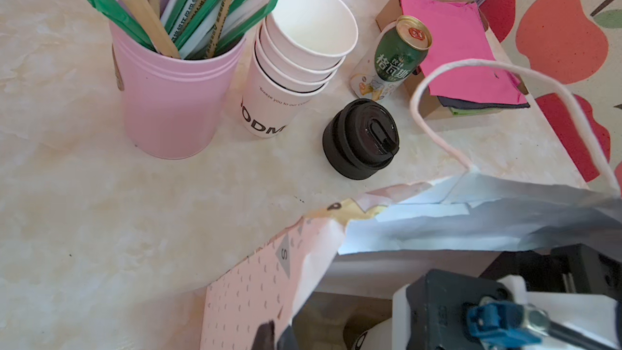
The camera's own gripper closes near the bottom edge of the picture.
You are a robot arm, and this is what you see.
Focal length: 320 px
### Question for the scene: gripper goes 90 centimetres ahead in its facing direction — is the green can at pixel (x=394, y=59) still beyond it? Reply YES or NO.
NO

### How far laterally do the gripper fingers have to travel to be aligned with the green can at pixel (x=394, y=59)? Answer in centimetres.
Right by 16.5 centimetres

